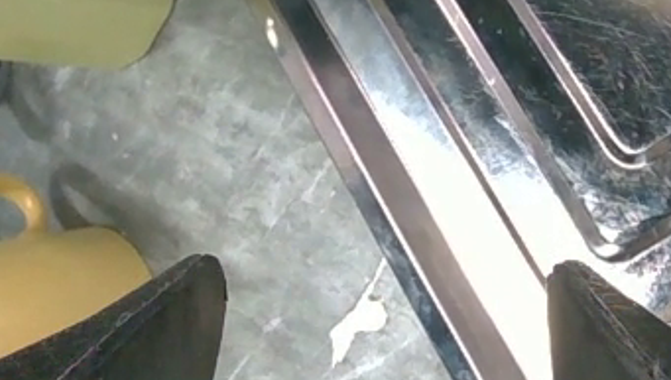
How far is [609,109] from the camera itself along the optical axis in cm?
26.1

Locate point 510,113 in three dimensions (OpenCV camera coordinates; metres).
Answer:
(0.059, -0.026, 0.281)

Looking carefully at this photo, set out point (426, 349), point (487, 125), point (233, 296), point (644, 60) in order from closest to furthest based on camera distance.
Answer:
point (644, 60) → point (487, 125) → point (426, 349) → point (233, 296)

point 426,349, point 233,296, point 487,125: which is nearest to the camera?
point 487,125

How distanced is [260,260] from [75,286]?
7.8 cm

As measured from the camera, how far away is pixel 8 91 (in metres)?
0.445

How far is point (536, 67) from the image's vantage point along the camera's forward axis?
275mm

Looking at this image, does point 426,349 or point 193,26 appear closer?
point 426,349

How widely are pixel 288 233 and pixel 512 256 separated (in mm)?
98

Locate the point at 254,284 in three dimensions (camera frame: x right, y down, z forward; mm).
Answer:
(-32, 38, 355)

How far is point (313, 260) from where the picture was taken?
33.6 centimetres

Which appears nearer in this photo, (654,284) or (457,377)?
(654,284)

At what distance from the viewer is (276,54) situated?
0.336 metres

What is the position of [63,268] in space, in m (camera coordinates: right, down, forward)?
(-0.112, 0.032, 0.368)

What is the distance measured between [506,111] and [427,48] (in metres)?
0.038

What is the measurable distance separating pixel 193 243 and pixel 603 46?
19.5cm

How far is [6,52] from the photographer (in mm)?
345

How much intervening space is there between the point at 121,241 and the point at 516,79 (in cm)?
20.5

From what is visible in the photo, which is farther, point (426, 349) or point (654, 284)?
point (426, 349)

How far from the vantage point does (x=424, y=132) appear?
30.1 centimetres

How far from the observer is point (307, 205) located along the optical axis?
1.104 ft

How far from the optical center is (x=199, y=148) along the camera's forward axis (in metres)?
0.369

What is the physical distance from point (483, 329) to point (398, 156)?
0.224 feet
